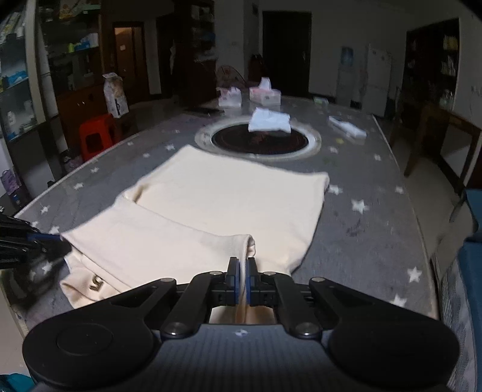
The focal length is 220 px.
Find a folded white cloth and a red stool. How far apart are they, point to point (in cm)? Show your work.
Folded white cloth: at (269, 120), depth ≈ 61.9 cm
Red stool: at (96, 136), depth ≈ 163.6 cm
Gap across the image ≈ 143.7 cm
Depth gap = 163.6 - 61.9 = 101.7 cm
Total distance = √(gap across the image² + depth gap²) = √(143.7² + 101.7²) = 176.0 cm
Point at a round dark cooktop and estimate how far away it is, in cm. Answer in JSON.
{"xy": [258, 139], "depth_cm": 52.3}
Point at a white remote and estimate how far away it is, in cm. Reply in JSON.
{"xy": [346, 127], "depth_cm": 58.8}
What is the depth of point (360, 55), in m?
3.213
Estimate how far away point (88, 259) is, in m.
0.207
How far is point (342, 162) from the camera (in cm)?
42.1
